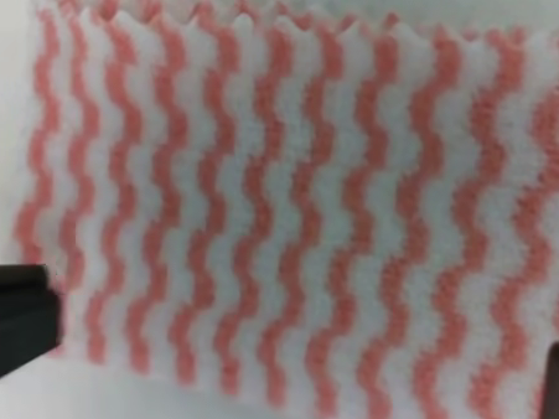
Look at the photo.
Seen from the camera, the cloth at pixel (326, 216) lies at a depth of 7.9 inches.
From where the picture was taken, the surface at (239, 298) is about 8.3 inches away.
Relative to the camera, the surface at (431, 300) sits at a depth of 7.6 inches.
